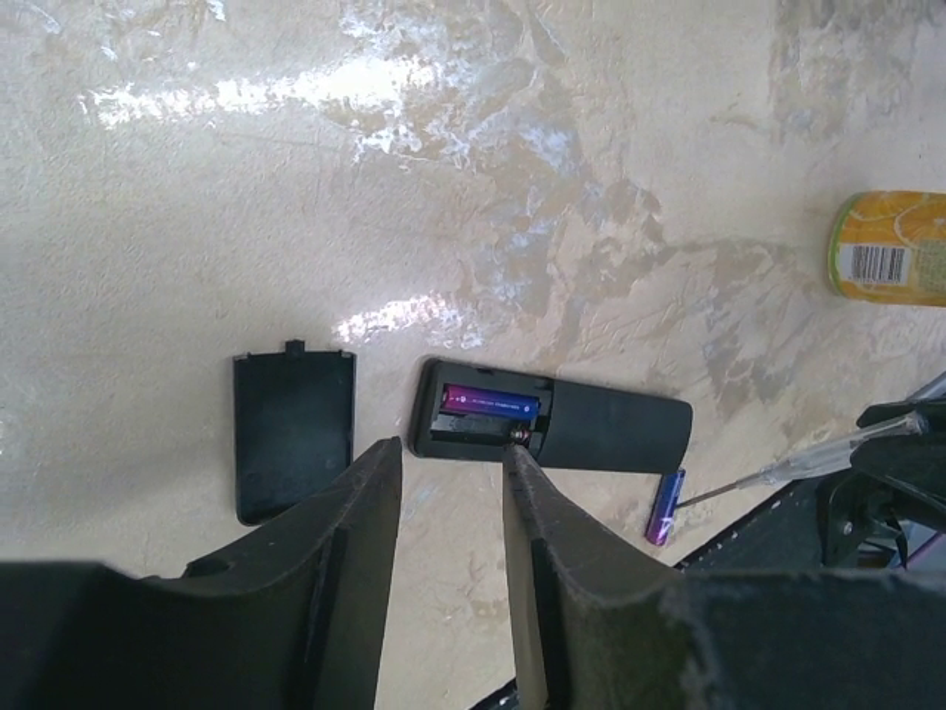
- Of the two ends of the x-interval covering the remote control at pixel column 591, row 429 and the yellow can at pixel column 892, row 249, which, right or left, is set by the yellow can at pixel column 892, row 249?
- Right.
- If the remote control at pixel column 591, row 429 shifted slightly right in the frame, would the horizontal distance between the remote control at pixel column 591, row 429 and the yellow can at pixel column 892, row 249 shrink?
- Yes.
